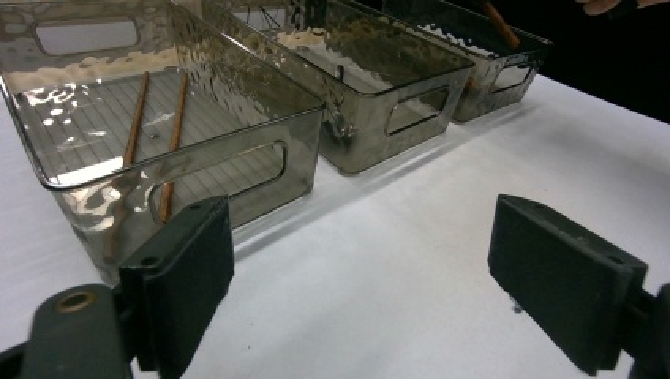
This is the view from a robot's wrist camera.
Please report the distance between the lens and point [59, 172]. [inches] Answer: 9.7 inches
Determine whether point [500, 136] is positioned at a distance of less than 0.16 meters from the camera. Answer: No
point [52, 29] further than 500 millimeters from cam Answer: No
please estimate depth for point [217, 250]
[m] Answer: 0.087 meters
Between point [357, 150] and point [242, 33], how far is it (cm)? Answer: 16.5 centimeters
